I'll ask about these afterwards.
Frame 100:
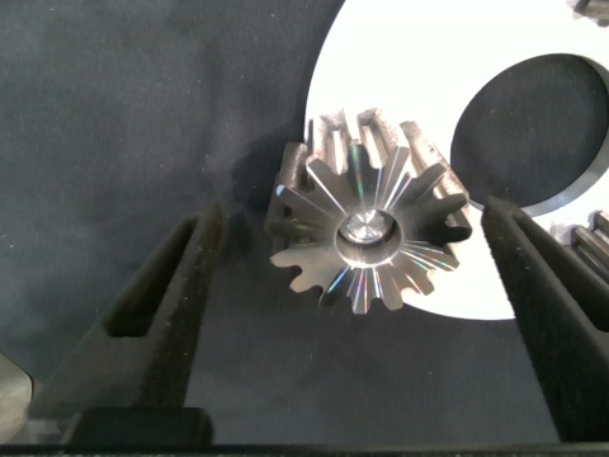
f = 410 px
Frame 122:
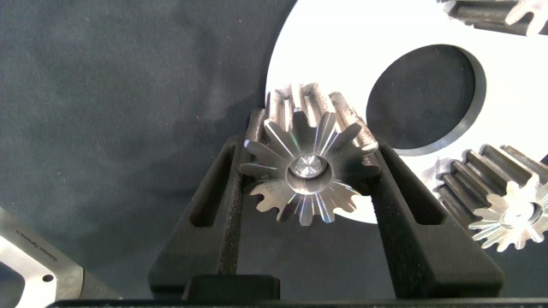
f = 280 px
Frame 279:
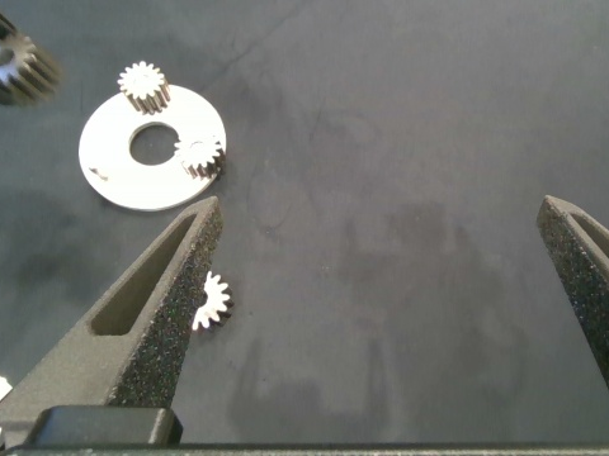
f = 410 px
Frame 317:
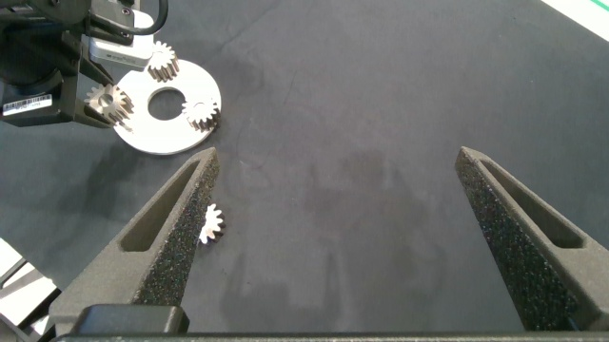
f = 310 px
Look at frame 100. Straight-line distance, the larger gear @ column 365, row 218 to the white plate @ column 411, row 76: four centimetres.
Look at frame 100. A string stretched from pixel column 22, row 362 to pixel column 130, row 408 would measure sixteen centimetres.
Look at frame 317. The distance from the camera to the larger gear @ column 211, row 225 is thirty-four centimetres.
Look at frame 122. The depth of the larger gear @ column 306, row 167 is ten centimetres.
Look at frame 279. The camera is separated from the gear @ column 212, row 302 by thirty-five centimetres.
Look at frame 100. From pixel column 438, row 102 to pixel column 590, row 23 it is four centimetres.
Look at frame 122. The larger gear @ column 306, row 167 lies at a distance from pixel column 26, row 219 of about seventeen centimetres.
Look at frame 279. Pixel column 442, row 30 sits forty-eight centimetres from the camera.
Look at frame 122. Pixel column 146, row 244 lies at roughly seventeen centimetres from the camera.
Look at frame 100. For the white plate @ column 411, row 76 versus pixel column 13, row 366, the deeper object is pixel column 13, row 366.
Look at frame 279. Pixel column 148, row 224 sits forty centimetres from the camera.
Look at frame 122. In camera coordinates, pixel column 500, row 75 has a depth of eleven centimetres.
